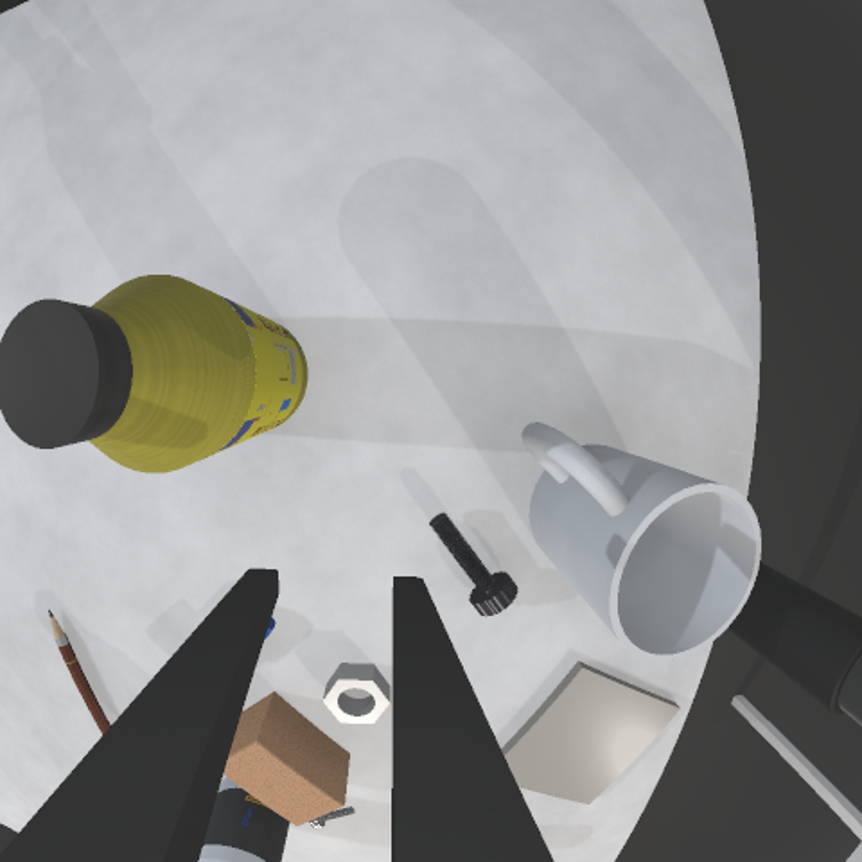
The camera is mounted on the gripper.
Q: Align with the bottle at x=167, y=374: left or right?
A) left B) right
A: A
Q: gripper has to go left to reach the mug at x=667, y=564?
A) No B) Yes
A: A
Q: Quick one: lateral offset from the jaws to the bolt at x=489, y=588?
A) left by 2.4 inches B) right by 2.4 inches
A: B
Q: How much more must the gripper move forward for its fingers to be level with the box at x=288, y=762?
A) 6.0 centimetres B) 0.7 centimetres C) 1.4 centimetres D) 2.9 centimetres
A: A
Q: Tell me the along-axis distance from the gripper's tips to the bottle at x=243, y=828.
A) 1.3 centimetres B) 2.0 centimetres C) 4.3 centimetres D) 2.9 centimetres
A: C
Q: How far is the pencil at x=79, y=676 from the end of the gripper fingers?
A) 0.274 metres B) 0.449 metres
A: A
